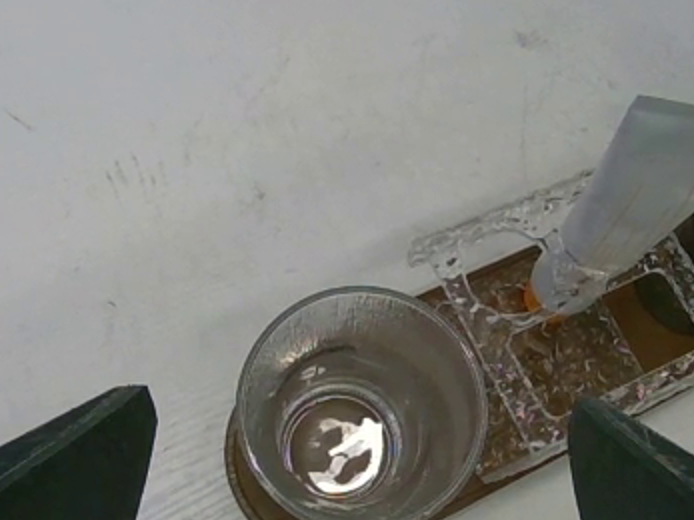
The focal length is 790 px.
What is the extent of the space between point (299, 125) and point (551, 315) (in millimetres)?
201

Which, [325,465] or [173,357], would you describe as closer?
[325,465]

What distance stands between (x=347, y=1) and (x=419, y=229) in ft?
0.50

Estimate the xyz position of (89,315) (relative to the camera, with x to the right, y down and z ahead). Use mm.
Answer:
(-128, 28, 395)

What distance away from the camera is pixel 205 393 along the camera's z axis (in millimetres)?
386

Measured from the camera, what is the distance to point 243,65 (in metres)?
0.46

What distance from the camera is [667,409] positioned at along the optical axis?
405mm

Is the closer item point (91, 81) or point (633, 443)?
point (633, 443)

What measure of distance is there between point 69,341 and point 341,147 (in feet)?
0.58

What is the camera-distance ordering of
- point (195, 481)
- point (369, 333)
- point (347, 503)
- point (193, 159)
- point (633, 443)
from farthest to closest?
point (193, 159) → point (195, 481) → point (347, 503) → point (369, 333) → point (633, 443)

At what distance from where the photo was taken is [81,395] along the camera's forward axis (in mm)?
380

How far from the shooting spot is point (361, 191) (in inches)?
17.14

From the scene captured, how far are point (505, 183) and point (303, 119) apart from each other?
0.390ft

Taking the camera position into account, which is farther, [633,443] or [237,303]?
[237,303]

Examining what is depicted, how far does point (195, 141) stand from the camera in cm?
43.7

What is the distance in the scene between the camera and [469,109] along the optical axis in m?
0.46

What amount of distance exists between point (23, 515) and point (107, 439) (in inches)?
1.13

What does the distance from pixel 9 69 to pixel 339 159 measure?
18.5 cm

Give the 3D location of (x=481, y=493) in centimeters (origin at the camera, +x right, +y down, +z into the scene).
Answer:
(6.2, 10.7, 35.3)

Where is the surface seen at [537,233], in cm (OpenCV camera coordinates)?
(7.7, -1.1, 31.8)

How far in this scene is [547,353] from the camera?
0.37 meters

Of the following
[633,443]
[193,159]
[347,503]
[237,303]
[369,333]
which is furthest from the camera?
[193,159]

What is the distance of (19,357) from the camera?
1.261 feet
